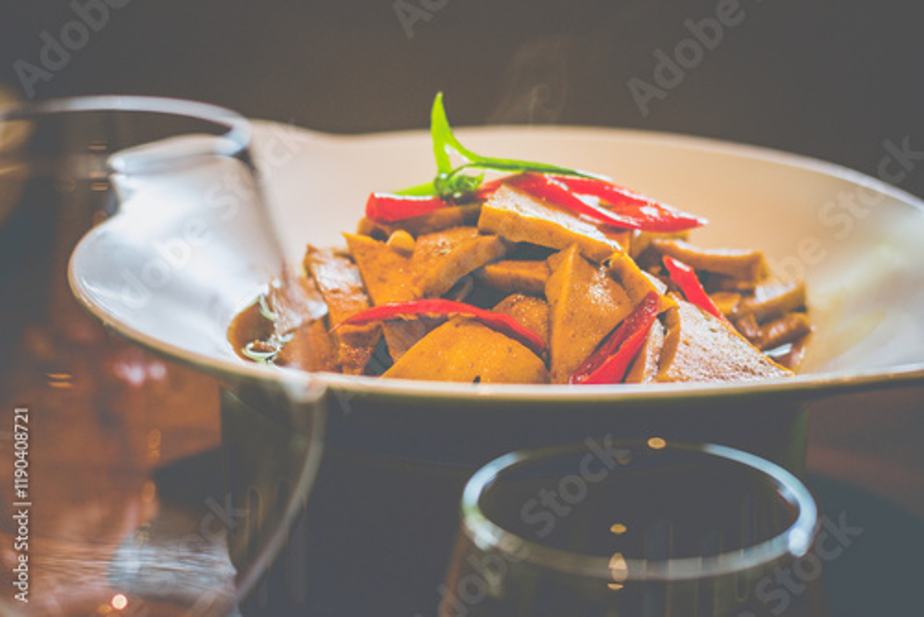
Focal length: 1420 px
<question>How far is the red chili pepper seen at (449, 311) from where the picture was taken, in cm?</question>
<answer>Approximately 40.0 centimeters.</answer>
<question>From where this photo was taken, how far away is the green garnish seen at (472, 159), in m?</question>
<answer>Approximately 0.451 meters.</answer>
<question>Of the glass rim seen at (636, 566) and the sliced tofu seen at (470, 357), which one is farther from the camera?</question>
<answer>The sliced tofu.</answer>
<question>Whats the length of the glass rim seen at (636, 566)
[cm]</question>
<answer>Approximately 6.0 centimeters.</answer>
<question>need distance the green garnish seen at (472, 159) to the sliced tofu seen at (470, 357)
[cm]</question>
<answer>Approximately 8.9 centimeters.</answer>
